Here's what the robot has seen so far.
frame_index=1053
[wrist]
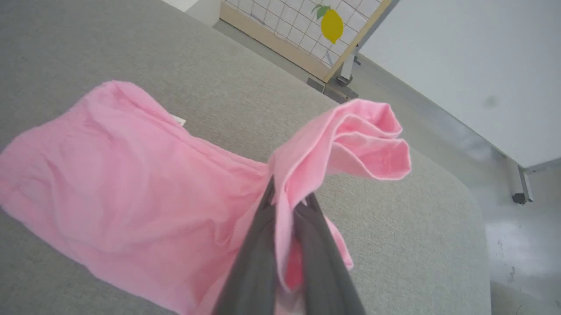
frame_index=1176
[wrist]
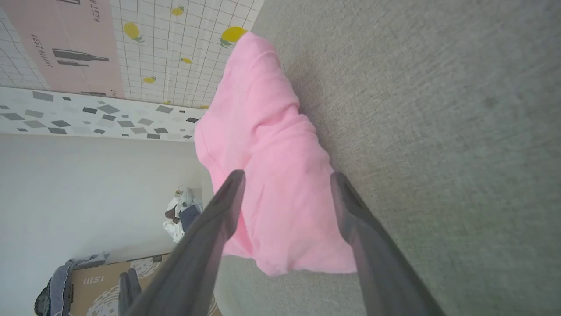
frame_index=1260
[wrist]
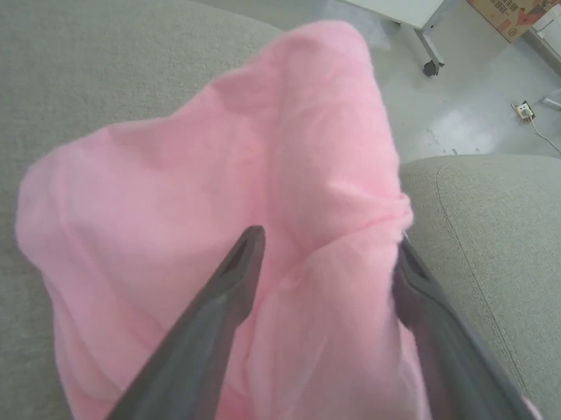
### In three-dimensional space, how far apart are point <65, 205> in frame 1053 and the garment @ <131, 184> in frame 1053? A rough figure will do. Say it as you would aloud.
four centimetres

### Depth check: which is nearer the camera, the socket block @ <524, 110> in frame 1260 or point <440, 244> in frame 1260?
point <440, 244> in frame 1260

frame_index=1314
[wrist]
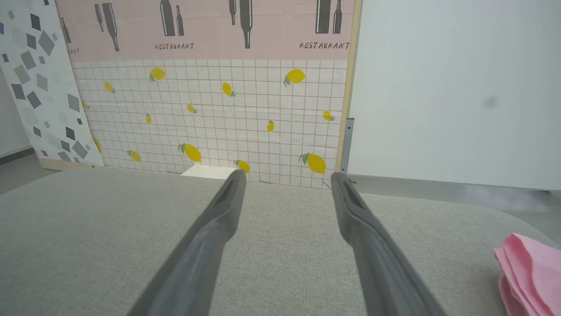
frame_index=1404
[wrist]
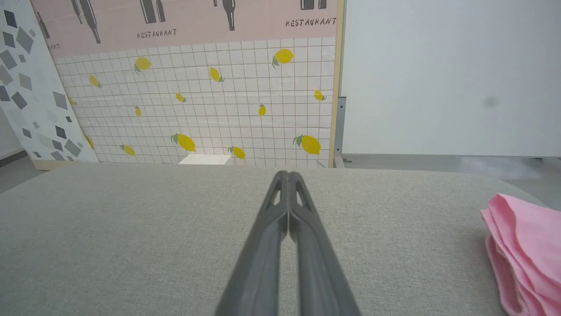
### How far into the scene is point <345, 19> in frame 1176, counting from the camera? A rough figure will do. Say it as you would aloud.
thirteen centimetres

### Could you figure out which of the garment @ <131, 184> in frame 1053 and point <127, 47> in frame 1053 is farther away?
point <127, 47> in frame 1053

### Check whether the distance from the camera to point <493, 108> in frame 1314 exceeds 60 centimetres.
yes

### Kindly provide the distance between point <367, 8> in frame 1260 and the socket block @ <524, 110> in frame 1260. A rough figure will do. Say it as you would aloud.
ninety-six centimetres

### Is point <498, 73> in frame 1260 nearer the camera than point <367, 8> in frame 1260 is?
no

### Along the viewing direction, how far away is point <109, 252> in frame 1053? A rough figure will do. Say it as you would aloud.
fifteen centimetres

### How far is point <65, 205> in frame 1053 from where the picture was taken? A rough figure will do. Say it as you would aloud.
fourteen centimetres

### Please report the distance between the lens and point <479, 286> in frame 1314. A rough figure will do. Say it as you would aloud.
twenty-three centimetres

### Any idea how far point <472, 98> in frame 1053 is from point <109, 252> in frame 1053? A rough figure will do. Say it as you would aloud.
one hundred twenty-one centimetres

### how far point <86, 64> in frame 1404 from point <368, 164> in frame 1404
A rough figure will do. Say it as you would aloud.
one hundred forty-two centimetres

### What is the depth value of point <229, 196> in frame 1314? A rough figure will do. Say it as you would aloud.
nine centimetres

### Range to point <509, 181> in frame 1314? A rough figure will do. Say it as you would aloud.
ninety-six centimetres

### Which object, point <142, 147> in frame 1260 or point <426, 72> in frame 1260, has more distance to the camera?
point <426, 72> in frame 1260

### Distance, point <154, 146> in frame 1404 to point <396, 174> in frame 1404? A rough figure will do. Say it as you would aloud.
one hundred ten centimetres

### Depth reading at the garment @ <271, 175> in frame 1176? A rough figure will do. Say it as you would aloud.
fourteen centimetres

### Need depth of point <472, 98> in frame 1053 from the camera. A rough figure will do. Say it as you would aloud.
eighty-seven centimetres

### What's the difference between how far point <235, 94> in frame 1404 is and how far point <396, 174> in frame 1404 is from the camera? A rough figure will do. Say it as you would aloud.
forty-eight centimetres

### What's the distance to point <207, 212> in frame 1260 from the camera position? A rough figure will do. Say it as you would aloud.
twelve centimetres

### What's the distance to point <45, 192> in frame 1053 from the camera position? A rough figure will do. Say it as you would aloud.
fourteen centimetres

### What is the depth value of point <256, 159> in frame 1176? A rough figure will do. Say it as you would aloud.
fifteen centimetres

